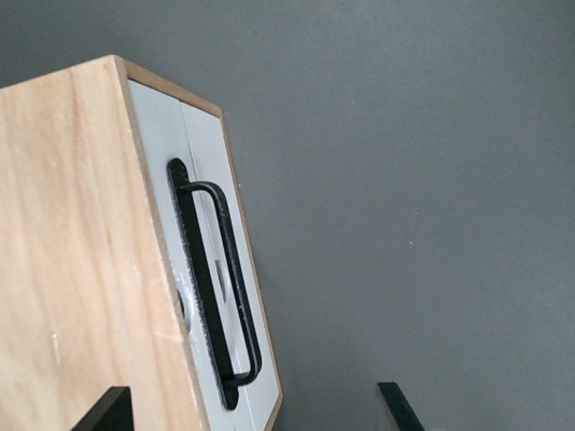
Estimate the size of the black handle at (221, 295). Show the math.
Actual span ≈ 16.6 cm
Edge pixels: (196, 181), (242, 386)
Span in the image = √((242 − 196)² + (386 − 181)²) = 210 px
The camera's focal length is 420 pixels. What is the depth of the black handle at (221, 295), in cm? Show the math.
Distance from the camera = focal length × actual span / span in the image = 420 × 16.6 / 210 = 33.2 cm
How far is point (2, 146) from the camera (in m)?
0.284
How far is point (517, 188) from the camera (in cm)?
42.3
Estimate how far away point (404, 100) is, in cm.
43.0
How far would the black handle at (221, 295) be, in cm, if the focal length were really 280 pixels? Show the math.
Distance from the camera = focal length × actual span / span in the image = 280 × 16.6 / 210 = 22.1 cm
